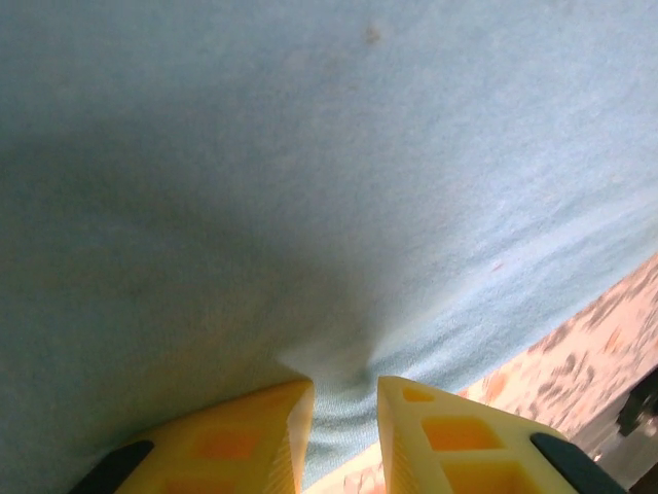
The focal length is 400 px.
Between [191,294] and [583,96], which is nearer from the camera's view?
[191,294]

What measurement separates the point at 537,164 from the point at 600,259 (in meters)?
0.073

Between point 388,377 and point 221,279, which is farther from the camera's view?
point 388,377

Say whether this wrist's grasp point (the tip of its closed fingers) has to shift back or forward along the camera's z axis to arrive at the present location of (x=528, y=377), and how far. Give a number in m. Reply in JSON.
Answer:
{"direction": "forward", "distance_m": 0.078}

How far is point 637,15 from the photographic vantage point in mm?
82

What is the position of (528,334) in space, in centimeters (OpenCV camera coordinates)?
(6.6, 2.9, 13.3)

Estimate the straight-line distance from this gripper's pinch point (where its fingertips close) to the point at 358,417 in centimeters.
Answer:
1.7

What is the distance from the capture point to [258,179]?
6.2 cm

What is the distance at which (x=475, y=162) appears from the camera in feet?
0.266

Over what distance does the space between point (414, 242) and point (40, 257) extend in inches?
2.51

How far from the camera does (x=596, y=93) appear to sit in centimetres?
8.9

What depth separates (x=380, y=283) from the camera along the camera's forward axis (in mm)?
83

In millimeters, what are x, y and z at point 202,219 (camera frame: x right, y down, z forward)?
(-20, -4, 61)

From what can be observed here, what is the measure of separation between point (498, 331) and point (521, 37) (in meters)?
0.086

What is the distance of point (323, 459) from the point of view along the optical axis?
4.37 inches

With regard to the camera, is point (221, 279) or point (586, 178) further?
point (586, 178)

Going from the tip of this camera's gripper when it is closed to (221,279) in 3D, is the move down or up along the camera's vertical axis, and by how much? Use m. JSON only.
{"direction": "up", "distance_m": 0.029}

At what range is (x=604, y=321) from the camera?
0.188m

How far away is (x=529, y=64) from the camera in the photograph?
0.074 metres

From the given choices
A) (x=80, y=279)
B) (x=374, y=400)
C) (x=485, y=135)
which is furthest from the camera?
(x=374, y=400)

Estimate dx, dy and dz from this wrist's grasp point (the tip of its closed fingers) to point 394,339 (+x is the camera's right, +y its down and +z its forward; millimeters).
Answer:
(13, -13, 2)

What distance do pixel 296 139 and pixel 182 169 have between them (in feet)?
0.057

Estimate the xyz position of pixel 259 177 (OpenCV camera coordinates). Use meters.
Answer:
(-0.011, -0.011, 0.062)

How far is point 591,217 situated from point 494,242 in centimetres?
4.7

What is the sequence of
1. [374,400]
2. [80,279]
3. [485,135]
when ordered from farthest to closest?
[374,400] → [485,135] → [80,279]

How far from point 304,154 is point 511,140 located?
0.154 feet

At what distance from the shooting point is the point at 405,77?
0.063m
